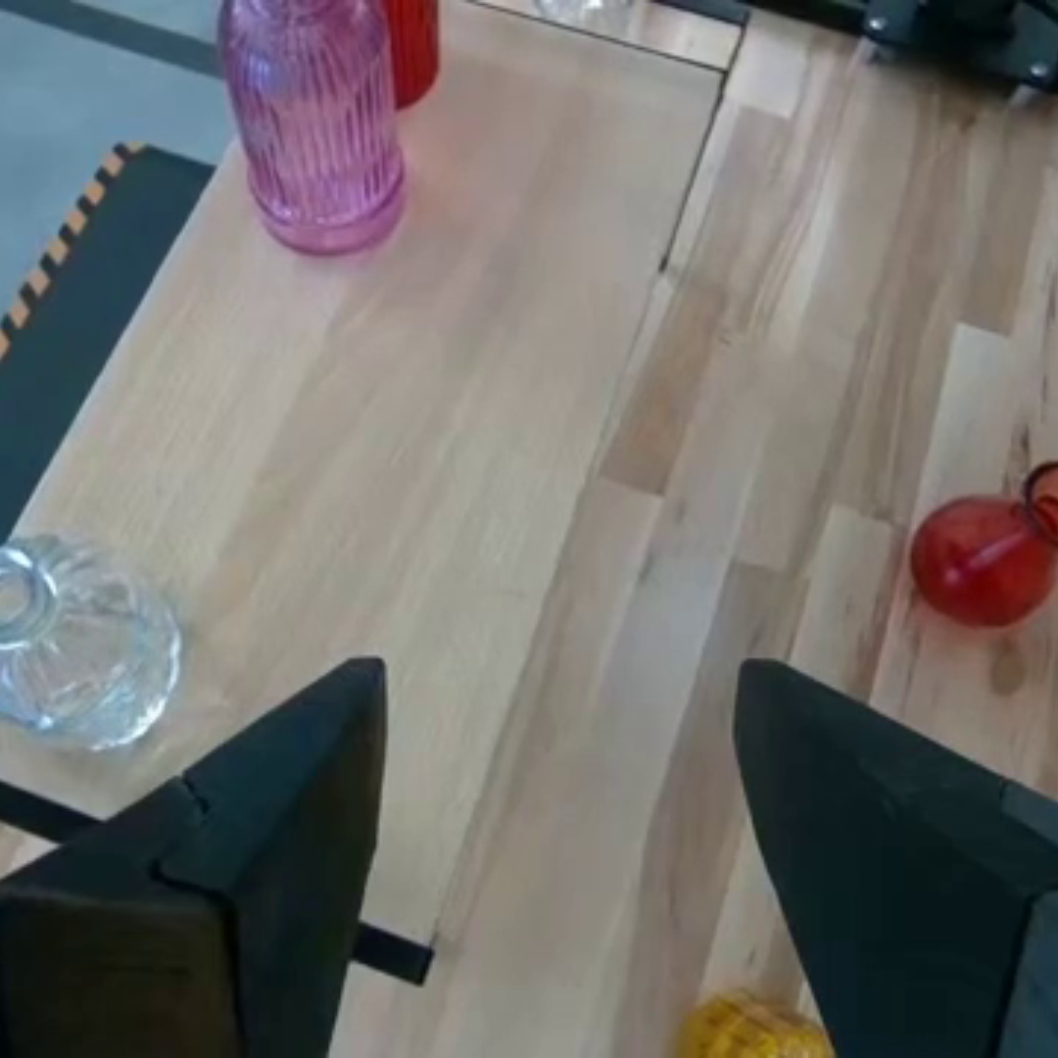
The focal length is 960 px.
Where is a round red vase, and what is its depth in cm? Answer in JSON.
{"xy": [988, 548], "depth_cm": 45.4}
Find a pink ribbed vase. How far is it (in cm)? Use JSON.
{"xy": [301, 45], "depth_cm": 31.7}
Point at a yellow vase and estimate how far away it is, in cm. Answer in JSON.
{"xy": [739, 1012], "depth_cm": 42.6}
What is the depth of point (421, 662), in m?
0.34
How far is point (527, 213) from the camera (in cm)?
41.1
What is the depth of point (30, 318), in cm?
148.6
